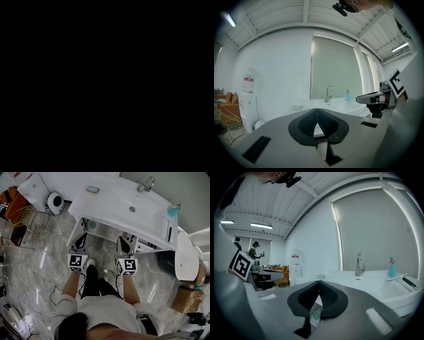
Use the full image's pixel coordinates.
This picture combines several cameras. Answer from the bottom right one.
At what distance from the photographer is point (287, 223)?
1.991 meters

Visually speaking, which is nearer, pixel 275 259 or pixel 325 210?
pixel 325 210

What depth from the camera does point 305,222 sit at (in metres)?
1.467

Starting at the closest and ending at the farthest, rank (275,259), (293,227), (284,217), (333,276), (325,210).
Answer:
1. (333,276)
2. (325,210)
3. (284,217)
4. (293,227)
5. (275,259)

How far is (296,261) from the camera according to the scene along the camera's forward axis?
52.27 inches

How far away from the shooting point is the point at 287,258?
2569 millimetres

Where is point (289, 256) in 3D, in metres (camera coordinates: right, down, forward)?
(-1.541, 0.056, 2.361)

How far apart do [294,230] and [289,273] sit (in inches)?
80.91

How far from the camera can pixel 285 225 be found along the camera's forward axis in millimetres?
1928

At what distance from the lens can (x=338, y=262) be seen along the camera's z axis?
69.4 cm

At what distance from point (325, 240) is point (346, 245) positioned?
1.234 ft

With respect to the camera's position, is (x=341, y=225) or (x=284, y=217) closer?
(x=341, y=225)

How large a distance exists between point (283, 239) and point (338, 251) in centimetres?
427.7

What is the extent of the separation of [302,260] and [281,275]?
1.238 m

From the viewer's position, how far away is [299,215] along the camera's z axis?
1.512 metres

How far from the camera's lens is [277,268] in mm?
2444

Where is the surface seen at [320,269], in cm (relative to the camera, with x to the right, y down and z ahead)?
(2.3, 26.7, 91.0)

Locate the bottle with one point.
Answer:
(392, 267)
